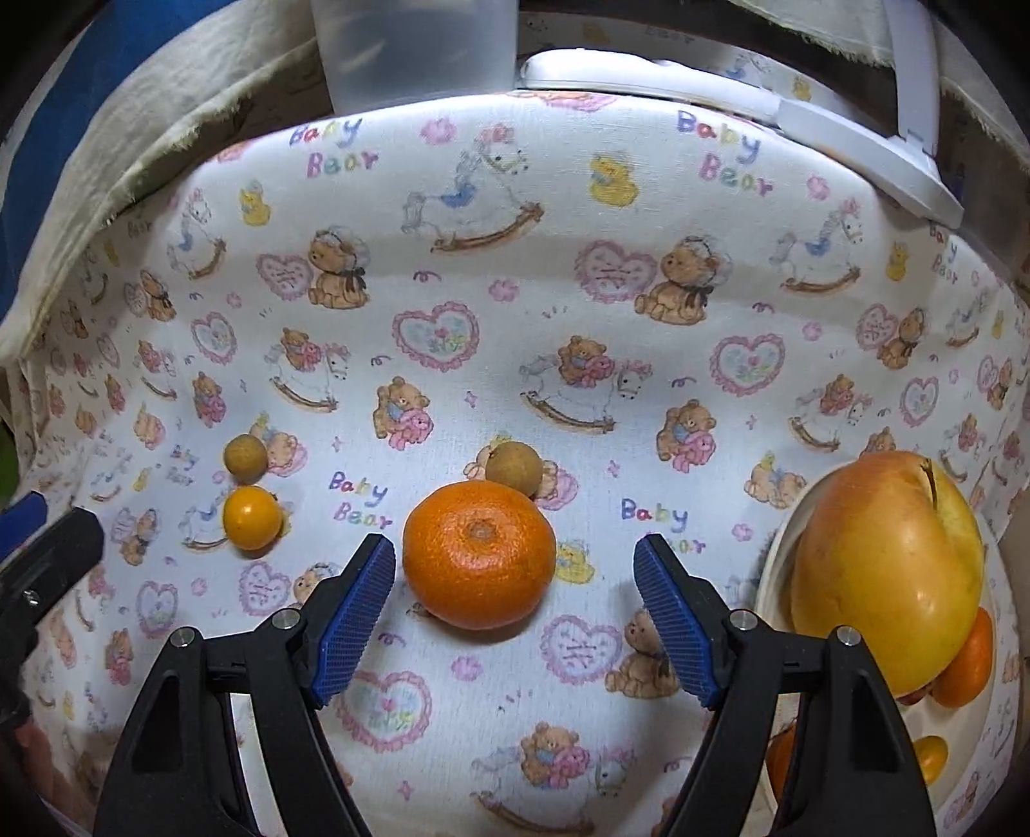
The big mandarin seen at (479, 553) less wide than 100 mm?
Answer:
Yep.
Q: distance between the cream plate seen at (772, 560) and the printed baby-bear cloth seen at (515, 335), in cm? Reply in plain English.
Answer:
Straight-line distance, the cream plate seen at (772, 560) to the printed baby-bear cloth seen at (515, 335): 13.0 cm.
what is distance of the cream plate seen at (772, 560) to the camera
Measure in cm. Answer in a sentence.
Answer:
The cream plate seen at (772, 560) has a depth from the camera of 11.4 cm.
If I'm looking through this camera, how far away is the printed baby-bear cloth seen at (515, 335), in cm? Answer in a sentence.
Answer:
Relative to the camera, the printed baby-bear cloth seen at (515, 335) sits at a depth of 15.3 cm.
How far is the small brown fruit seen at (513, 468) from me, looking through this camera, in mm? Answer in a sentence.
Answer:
From the lens, the small brown fruit seen at (513, 468) is about 155 mm away.
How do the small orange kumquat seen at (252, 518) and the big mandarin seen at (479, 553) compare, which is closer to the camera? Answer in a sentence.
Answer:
Between the small orange kumquat seen at (252, 518) and the big mandarin seen at (479, 553), the lens is nearest to the big mandarin.
